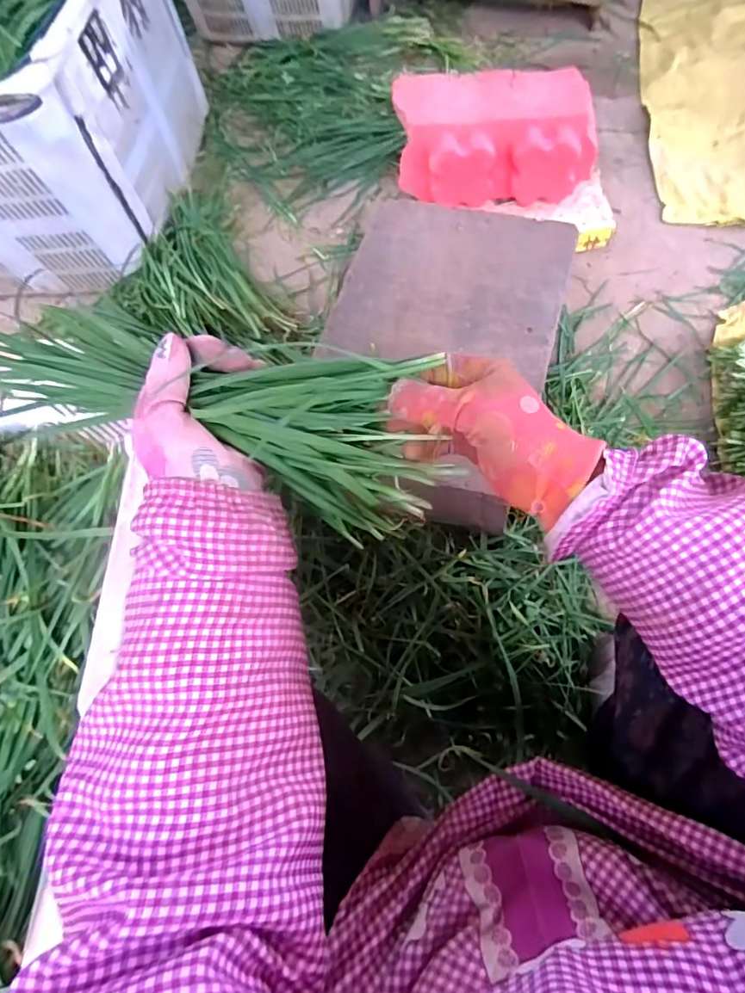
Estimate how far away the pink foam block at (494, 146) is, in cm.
90.7
